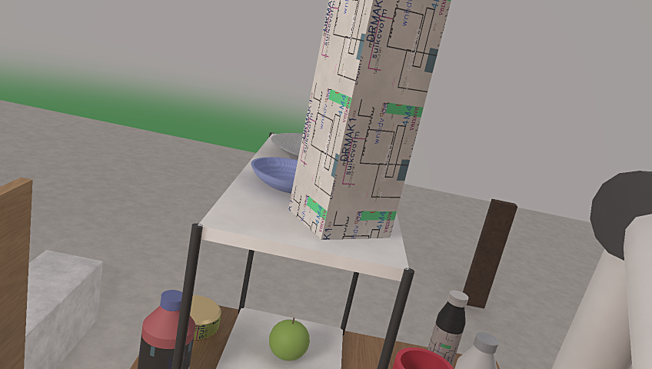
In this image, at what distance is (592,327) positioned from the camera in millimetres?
524

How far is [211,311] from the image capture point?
848mm

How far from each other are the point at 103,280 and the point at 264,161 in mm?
2199

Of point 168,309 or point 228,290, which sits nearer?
point 168,309

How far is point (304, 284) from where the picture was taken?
287.6cm

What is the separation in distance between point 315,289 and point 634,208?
2458mm

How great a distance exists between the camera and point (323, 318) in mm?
2588

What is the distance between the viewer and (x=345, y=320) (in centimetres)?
91.5

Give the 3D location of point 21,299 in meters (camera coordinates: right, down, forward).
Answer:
(-0.537, 0.203, 0.941)

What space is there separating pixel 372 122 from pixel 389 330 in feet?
0.585

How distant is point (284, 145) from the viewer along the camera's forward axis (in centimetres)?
71.8

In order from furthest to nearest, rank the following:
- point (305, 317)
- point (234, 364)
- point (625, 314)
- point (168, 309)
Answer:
point (305, 317)
point (234, 364)
point (168, 309)
point (625, 314)

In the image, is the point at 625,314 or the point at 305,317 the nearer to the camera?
the point at 625,314

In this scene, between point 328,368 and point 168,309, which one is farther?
point 328,368

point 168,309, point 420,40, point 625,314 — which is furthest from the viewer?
point 168,309

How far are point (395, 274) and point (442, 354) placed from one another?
46.7 cm

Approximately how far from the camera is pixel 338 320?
8.540ft

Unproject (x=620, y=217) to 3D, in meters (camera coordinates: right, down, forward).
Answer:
(0.271, 0.030, 0.490)

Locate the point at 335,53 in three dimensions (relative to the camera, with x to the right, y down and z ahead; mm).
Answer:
(8, -111, 452)

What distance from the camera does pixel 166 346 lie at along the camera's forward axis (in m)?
0.662

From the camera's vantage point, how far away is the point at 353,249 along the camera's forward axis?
18.11 inches

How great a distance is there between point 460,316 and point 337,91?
52.1 cm

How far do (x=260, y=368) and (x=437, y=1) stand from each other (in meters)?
0.570
